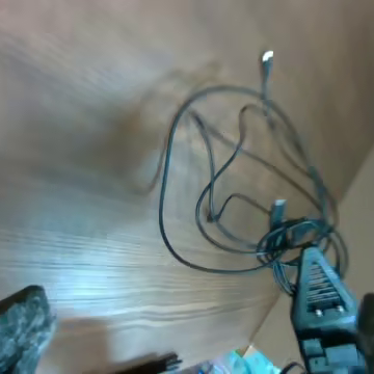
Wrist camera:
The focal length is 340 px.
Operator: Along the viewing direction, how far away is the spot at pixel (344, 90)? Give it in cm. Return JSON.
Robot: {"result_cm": 56.6}
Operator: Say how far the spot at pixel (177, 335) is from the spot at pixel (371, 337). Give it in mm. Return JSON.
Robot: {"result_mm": 549}
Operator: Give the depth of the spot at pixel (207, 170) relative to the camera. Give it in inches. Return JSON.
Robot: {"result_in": 16.4}
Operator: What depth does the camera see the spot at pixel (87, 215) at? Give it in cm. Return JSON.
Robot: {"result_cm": 32.7}
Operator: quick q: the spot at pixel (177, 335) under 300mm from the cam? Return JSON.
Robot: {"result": false}
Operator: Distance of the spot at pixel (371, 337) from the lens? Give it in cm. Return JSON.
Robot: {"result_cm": 8.5}
